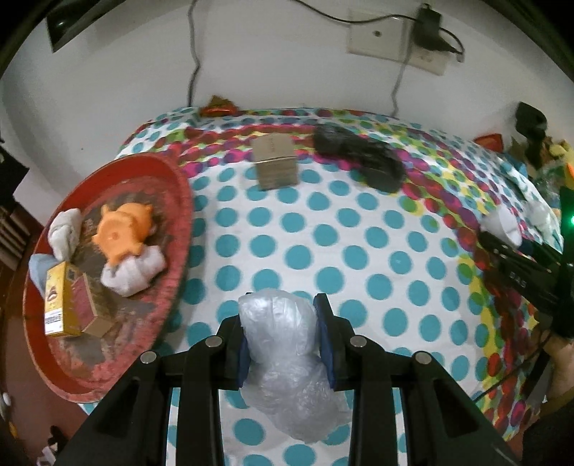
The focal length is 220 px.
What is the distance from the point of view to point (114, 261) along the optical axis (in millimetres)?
159

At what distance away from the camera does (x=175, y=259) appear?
0.156 meters

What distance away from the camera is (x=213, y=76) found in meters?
0.295

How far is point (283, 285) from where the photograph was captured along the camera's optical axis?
183 millimetres

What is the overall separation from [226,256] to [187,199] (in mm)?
64

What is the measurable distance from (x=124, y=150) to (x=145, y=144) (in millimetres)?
46

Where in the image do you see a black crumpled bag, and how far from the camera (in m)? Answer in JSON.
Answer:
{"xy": [359, 158], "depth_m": 0.207}

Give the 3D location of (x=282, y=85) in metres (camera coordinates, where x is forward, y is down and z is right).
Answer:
(0.310, -0.272, -0.006)

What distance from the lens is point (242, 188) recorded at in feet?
0.798

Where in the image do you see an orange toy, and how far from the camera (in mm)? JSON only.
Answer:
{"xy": [122, 233], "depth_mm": 156}

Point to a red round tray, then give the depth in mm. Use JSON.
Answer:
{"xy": [172, 215], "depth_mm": 228}

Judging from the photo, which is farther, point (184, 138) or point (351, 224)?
point (184, 138)

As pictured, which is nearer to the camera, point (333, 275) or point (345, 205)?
point (333, 275)

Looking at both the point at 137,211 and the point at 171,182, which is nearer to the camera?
the point at 137,211

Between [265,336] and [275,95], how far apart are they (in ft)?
1.269

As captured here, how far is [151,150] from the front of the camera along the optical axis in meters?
0.289

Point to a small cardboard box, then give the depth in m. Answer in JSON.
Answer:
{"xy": [276, 165], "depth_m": 0.211}

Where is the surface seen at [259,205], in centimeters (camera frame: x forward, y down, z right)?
(22.9, -3.9, -2.7)

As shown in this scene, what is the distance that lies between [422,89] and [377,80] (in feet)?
0.285

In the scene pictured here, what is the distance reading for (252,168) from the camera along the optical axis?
0.853 feet

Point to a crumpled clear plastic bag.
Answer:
[287,358]

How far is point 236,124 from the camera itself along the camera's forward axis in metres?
0.322

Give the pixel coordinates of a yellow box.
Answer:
[63, 298]
